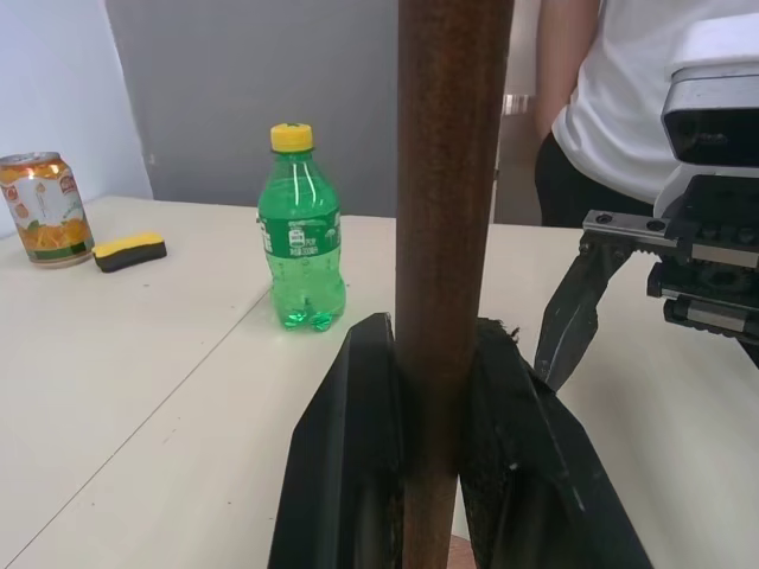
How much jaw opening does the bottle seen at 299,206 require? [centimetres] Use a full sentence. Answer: The bottle seen at 299,206 is approximately 5.9 centimetres in width.
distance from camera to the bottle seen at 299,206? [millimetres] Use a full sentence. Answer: The bottle seen at 299,206 sits 335 millimetres from the camera.
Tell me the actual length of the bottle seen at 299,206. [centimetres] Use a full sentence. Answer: Measured along its longest side, the bottle seen at 299,206 is about 15.5 centimetres.
